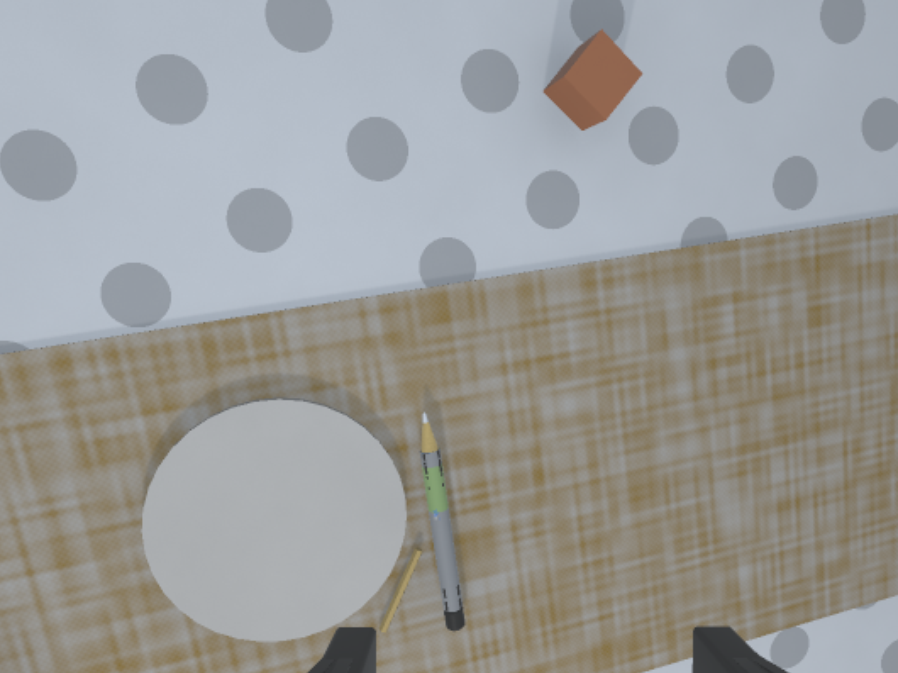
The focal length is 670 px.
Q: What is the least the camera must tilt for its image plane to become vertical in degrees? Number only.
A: 76
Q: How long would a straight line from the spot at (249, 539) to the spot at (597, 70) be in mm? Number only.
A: 225
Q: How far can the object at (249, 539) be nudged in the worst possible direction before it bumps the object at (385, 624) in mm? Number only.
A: 6
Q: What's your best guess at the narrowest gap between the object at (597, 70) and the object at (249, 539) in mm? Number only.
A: 151
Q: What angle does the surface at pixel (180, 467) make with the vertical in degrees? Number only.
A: 90
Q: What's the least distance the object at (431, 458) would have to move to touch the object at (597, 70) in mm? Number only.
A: 133
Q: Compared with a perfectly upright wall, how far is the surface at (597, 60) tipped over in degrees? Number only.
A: 90
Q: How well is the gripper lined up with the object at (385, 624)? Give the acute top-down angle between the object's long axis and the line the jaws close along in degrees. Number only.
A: 65
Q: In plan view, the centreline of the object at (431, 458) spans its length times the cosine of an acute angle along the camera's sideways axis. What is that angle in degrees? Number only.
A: 82
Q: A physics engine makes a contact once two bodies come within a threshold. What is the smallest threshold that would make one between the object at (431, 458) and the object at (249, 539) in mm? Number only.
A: 9
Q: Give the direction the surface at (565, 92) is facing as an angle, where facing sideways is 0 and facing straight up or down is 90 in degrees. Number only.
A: 1
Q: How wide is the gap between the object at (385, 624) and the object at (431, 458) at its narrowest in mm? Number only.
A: 5
